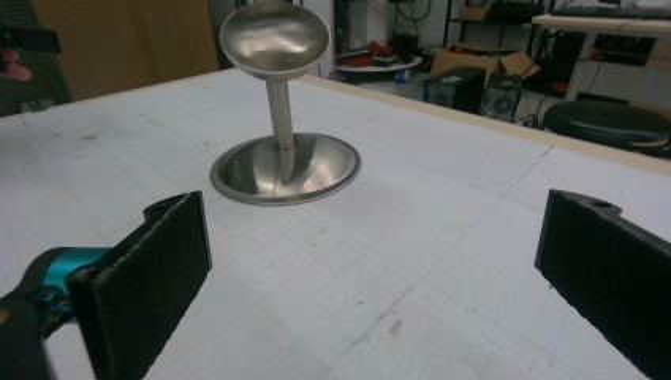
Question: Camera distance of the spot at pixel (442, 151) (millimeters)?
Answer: The depth is 355 millimeters.

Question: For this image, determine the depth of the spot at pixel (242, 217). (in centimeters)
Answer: Somewhere near 26.8 centimeters.

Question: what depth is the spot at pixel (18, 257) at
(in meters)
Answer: It's 0.239 meters away.

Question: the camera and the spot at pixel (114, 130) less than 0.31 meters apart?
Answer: nope

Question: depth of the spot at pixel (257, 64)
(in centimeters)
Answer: 25.5 centimeters, roughly.

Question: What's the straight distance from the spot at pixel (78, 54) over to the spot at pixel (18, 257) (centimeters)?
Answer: Roughly 180.7 centimeters.

